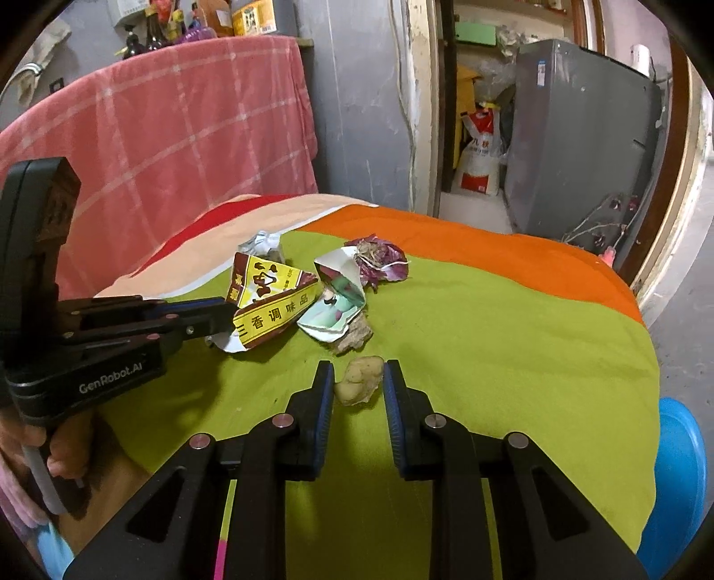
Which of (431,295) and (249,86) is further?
(249,86)

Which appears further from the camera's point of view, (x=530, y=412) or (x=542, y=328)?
(x=542, y=328)

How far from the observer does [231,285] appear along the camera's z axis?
0.562 feet

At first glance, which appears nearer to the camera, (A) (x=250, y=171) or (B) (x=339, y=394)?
(B) (x=339, y=394)

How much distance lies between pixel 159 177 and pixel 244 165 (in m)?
0.150

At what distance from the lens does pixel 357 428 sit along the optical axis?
0.120 meters

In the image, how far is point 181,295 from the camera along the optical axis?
0.192 m

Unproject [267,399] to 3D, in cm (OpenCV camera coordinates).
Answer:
(-4.6, 5.4, 13.4)

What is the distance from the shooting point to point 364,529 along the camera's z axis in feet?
0.275

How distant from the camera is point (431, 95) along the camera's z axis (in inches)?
16.82

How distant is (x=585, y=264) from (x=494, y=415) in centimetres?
16.3

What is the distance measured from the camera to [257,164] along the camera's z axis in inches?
15.29

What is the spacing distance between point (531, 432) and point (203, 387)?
0.179m

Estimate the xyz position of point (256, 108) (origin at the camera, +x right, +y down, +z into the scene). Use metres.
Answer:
(-0.155, -0.300, 0.338)

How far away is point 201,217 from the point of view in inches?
11.64

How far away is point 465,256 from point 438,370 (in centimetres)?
9.8

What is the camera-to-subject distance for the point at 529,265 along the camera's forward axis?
0.586 feet
